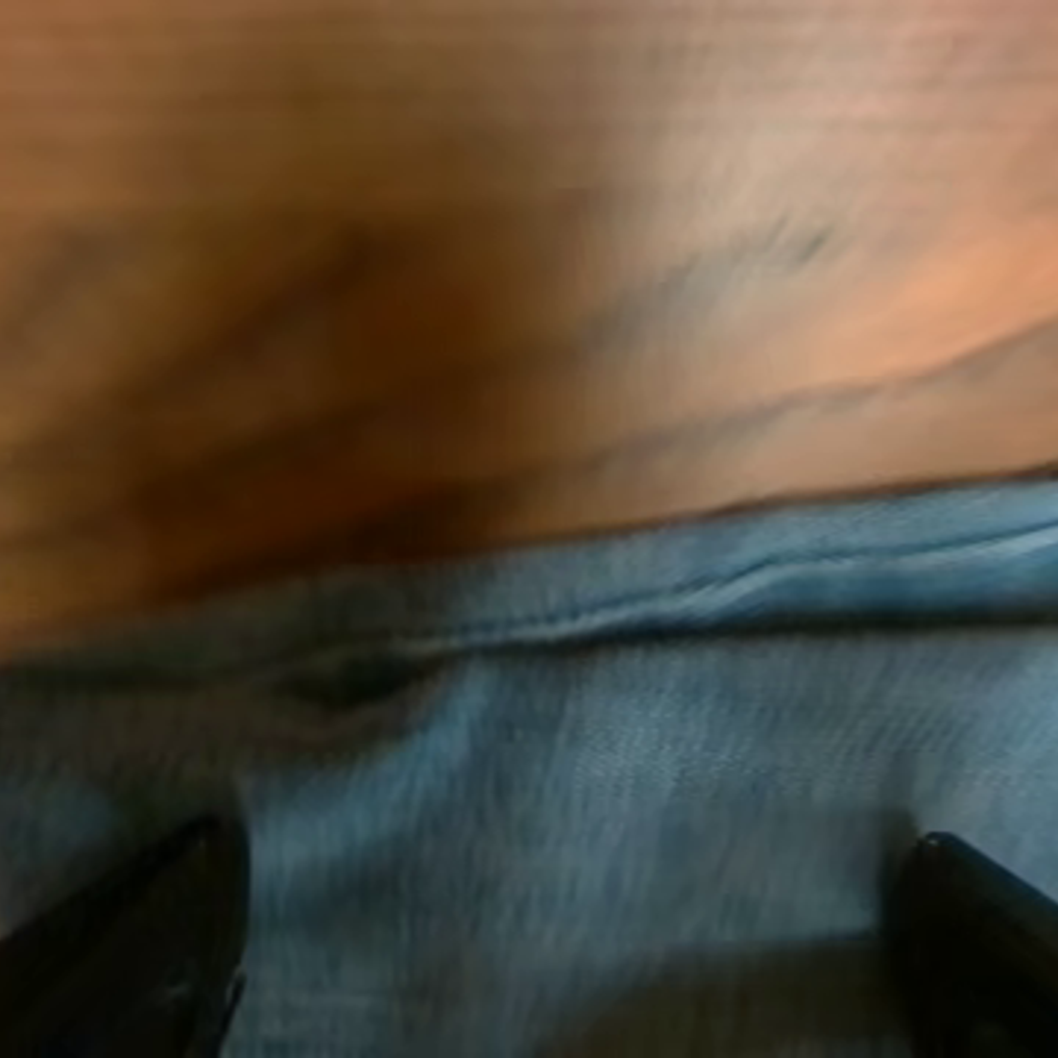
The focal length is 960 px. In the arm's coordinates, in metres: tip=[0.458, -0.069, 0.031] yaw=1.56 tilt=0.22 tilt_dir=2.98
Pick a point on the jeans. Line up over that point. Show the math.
Jeans: at (580, 759)
Where the gripper would land: (565, 741)
Offset right in the image ≈ 0.002 m
Offset up in the image ≈ -0.003 m
Image right, in the arm's axes = (cos(yaw), sin(yaw)) = (cos(1.56), sin(1.56)) = (0.011, 1.000)
Image up, in the arm's axes = (-sin(yaw), cos(yaw)) = (-1.000, 0.011)
Move = offset right * image right + offset up * image up = 0.002 * (0.011, 1.000) + (-0.003) * (-1.000, 0.011) = (0.003, 0.002) m
Target = tip + move = (0.458, -0.069) + (0.003, 0.002) = (0.461, -0.067) m
Length of the move = sqrt(0.003^2 + 0.002^2) = 0.004 m
Lined up before moving (within 0.02 m)? 0.004 < 0.02, so yes
